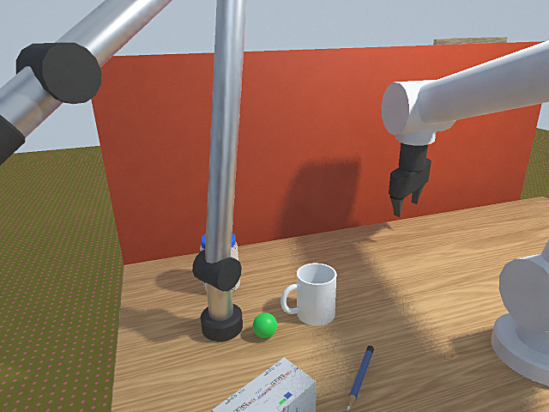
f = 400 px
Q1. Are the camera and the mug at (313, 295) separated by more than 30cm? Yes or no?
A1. yes

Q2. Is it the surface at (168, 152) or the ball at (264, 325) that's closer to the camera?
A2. the ball at (264, 325)

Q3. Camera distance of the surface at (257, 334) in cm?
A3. 68.1cm

